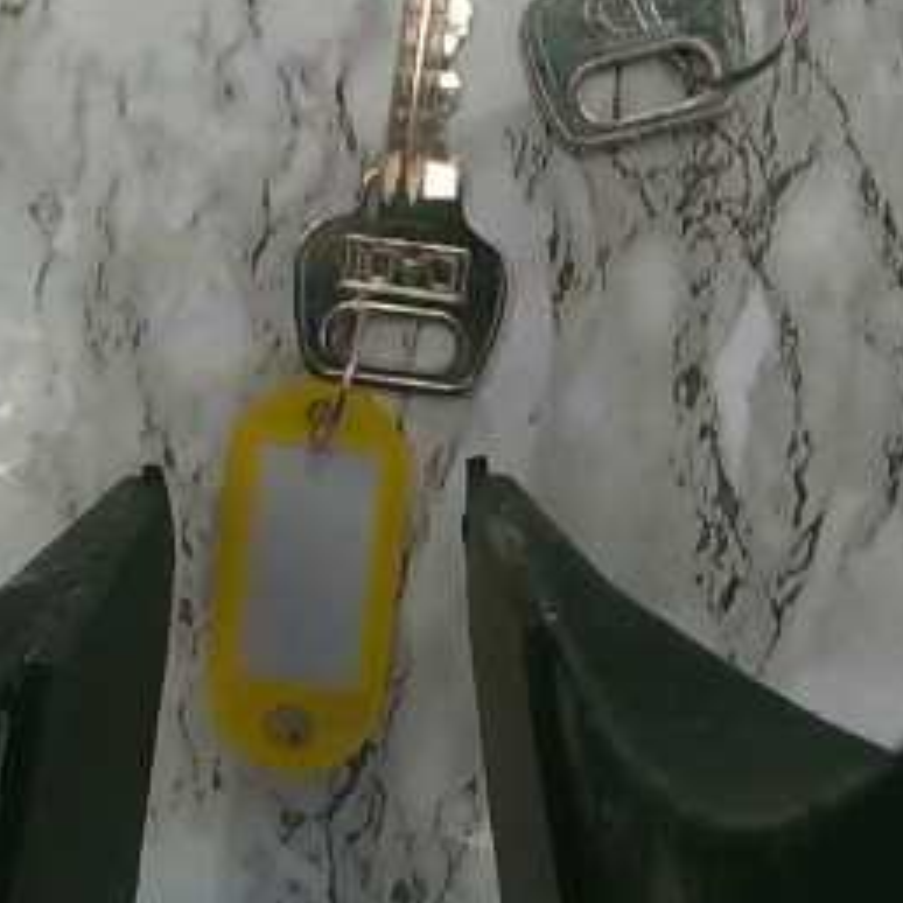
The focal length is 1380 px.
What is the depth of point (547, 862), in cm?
8.7
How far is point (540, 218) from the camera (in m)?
0.160
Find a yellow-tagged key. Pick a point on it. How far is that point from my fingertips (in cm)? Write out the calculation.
Where the fingertips would meet: at (313, 508), depth ~ 14.9 cm
Yellow-tagged key: at (309, 554), depth ~ 16.7 cm
Ahead = object depth - fingertip depth = 16.7 - 14.9 = 1.8 cm
Right of the fingertips ~ -0.1 cm
Down from the fingertips ~ 0.8 cm
Distance = sqrt(ahead**2 + right**2 + down**2) = sqrt(1.8**2 + (-0.1)**2 + 0.8**2) = 2.0 cm
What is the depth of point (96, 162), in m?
0.163
